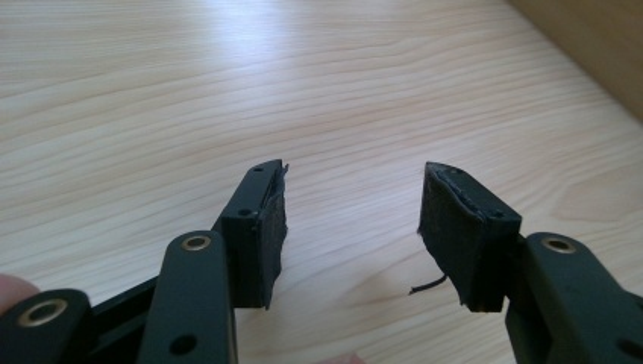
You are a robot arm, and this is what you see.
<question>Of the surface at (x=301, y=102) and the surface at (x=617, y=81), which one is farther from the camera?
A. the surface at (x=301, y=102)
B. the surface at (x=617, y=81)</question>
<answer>B</answer>
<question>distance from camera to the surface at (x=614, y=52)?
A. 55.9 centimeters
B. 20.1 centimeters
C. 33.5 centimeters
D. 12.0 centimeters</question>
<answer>B</answer>
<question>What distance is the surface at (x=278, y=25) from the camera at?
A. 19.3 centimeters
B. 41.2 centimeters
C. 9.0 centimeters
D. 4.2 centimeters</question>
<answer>A</answer>
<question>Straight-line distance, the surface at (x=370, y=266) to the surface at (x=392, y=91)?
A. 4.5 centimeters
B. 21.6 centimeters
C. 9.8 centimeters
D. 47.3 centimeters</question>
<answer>C</answer>
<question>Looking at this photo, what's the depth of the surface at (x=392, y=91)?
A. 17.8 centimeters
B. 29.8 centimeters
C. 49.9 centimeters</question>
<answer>A</answer>
